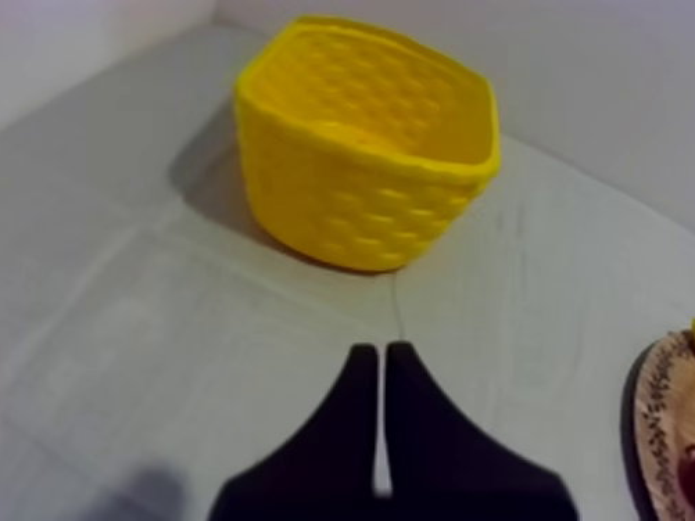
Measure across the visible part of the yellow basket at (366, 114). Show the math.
Physical size ≈ 17.3 cm
Opposite edges: (236, 89), (469, 200)
Apparent size = √((469 - 236)² + (200 - 89)²) = 258 px
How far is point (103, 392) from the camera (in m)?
0.28
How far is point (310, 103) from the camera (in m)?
0.51
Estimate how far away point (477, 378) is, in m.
0.37
